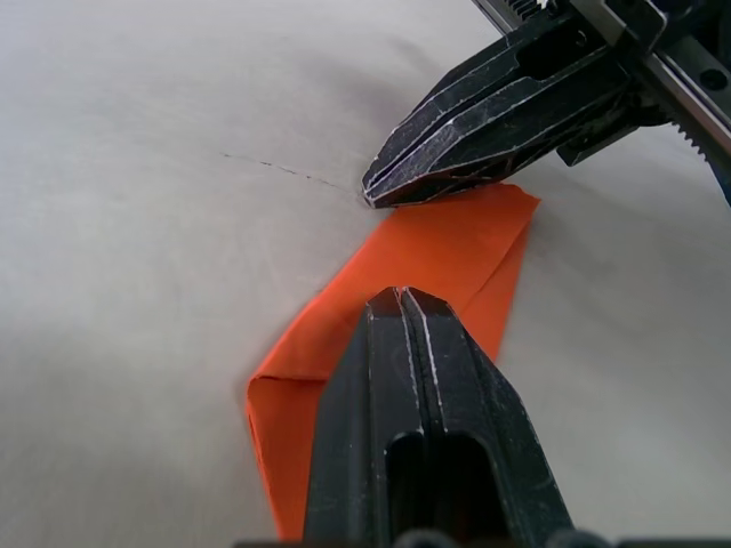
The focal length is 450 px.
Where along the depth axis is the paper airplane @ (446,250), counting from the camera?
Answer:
11.8 cm
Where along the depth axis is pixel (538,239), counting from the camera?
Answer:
13.1 cm
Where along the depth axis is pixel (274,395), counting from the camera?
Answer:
8.3 cm
